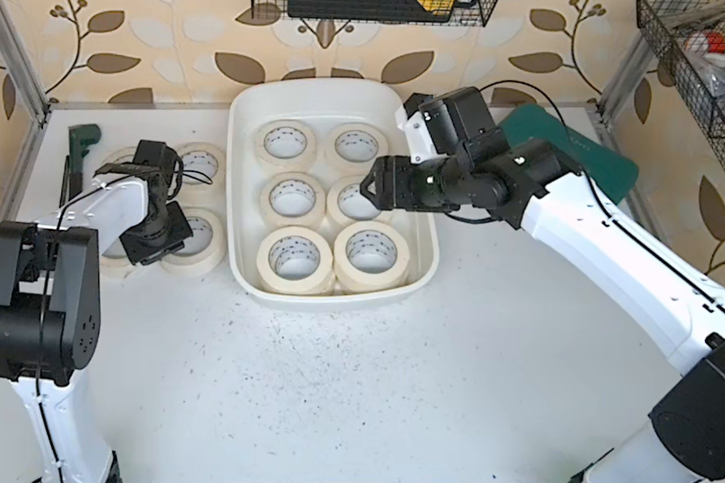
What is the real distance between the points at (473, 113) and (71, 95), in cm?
91.3
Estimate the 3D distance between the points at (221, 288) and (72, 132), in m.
0.457
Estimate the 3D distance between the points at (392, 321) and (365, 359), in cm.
7.7
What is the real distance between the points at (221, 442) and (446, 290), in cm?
42.1
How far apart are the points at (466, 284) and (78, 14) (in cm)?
83.7
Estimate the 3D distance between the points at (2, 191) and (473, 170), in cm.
92.1
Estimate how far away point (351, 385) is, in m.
0.876
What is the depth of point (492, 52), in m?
1.165
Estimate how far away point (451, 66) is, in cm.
119.9
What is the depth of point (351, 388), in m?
0.874
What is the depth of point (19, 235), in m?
0.538
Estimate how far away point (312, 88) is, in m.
1.171
